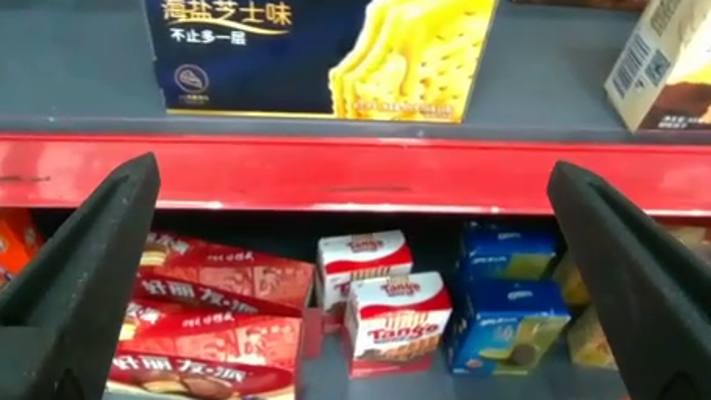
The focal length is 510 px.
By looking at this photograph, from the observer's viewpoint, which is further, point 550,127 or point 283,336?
point 283,336

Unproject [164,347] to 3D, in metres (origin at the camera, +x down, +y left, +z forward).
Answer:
(0.159, 0.206, 0.538)

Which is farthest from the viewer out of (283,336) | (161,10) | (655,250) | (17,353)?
(283,336)

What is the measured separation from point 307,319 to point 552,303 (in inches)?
10.65

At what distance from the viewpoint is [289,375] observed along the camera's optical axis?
1.788ft

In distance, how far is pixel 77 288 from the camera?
0.258 feet

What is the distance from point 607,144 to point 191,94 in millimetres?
228

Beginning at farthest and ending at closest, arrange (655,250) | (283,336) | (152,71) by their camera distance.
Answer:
(283,336) → (152,71) → (655,250)

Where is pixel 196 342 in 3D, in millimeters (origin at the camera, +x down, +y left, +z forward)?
(154, 173, 542)

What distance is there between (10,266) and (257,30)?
0.529m

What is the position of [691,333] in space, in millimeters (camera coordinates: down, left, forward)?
(20, -50, 79)

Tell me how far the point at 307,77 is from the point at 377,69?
36mm

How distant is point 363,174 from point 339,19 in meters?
0.084

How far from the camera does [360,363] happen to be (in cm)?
61.0

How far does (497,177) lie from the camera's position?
28.6cm

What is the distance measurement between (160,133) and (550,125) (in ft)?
0.705

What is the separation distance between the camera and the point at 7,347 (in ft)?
0.221

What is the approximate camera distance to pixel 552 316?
559 millimetres

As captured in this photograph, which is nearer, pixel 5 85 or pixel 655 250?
pixel 655 250

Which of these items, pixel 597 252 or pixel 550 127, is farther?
pixel 550 127

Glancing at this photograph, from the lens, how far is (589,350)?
2.155 feet

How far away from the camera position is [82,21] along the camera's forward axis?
0.336 meters

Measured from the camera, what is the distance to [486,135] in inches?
11.24
